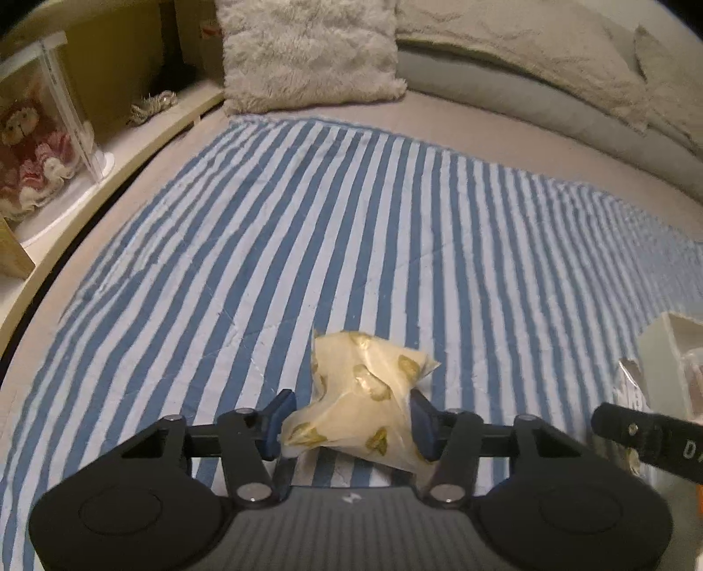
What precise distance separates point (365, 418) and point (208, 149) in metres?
0.359

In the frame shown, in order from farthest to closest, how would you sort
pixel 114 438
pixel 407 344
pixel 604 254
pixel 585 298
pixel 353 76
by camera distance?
pixel 353 76 → pixel 604 254 → pixel 585 298 → pixel 407 344 → pixel 114 438

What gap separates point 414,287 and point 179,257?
0.186 meters

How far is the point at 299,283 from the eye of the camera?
23.7cm

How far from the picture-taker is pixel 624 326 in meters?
0.237

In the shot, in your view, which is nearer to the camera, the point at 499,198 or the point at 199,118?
the point at 499,198

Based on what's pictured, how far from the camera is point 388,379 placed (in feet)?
0.446

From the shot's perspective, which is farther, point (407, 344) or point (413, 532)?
point (407, 344)

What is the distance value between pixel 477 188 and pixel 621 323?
21.7cm

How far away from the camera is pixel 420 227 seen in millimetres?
294

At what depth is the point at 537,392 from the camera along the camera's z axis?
20.4 centimetres

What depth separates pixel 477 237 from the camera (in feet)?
0.960

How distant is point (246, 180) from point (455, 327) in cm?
23.7

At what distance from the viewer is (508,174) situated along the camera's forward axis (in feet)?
1.172

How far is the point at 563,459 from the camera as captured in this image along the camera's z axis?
2.57 inches

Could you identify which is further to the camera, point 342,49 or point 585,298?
point 342,49

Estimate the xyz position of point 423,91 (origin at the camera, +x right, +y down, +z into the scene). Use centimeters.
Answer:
(16.3, -50.8, 58.3)

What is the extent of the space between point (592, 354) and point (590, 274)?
10.2 centimetres

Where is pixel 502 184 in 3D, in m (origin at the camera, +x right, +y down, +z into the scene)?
(0.186, -0.166, 0.344)

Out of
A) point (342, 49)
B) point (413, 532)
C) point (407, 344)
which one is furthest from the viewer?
point (342, 49)

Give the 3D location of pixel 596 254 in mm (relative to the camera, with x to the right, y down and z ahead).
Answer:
(283, -76, 293)

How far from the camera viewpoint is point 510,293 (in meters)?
0.257

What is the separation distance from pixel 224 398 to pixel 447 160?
1.201 ft
